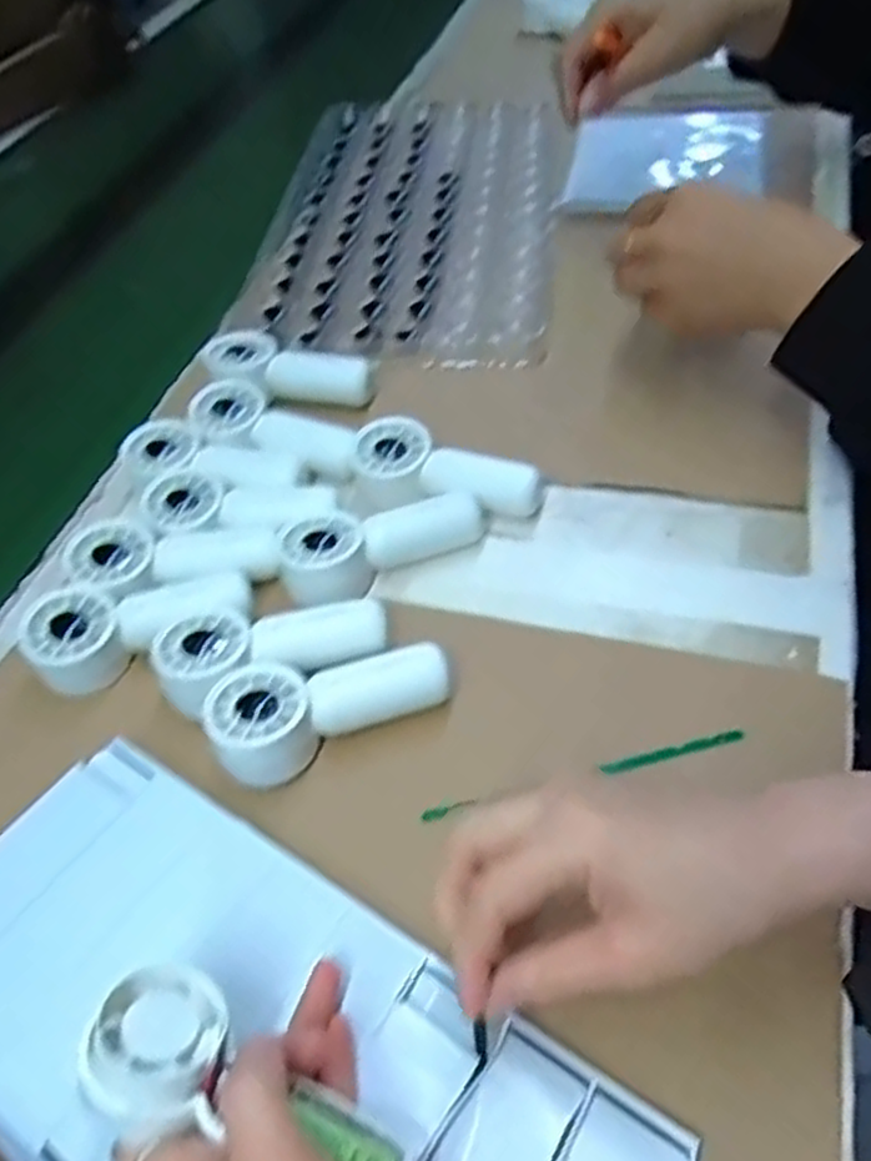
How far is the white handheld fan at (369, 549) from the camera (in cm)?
47.5
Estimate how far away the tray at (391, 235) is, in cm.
72.7
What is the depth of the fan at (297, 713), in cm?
41.2
